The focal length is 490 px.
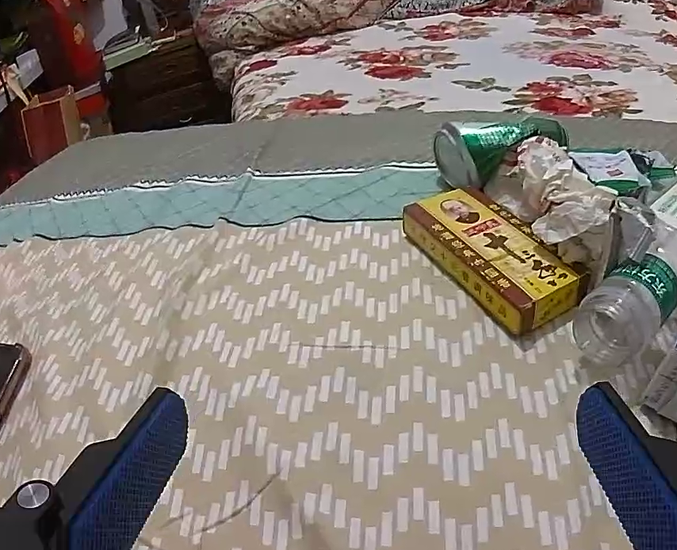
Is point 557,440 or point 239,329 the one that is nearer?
point 557,440

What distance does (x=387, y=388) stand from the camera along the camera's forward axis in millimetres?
248

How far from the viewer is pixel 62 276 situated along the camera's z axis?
1.190 ft

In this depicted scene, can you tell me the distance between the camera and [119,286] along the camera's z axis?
13.43 inches

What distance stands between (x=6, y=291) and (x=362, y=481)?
0.348 metres

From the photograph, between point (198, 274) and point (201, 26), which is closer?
point (198, 274)

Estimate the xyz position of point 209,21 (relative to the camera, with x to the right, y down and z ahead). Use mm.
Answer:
(-434, -809, 1386)

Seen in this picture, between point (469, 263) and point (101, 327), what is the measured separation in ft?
0.814

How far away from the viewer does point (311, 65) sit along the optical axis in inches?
40.97

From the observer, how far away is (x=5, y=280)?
1.218ft

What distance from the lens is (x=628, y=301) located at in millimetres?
205

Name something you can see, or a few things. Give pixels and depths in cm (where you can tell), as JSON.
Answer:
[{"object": "clear plastic bottle", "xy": [629, 296]}, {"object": "yellow box", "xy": [491, 255], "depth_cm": 27.9}, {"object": "green can", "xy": [478, 144], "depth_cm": 33.4}]

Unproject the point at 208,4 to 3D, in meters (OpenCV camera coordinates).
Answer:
(-0.491, -0.967, 1.524)

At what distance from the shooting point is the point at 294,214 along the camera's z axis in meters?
0.387

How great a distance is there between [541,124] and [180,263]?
294mm

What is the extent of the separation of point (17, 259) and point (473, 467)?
42.9 centimetres

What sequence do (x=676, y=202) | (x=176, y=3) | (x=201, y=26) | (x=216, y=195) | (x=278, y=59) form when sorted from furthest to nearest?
(x=176, y=3) > (x=201, y=26) > (x=278, y=59) > (x=216, y=195) > (x=676, y=202)

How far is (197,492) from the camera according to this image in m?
0.214
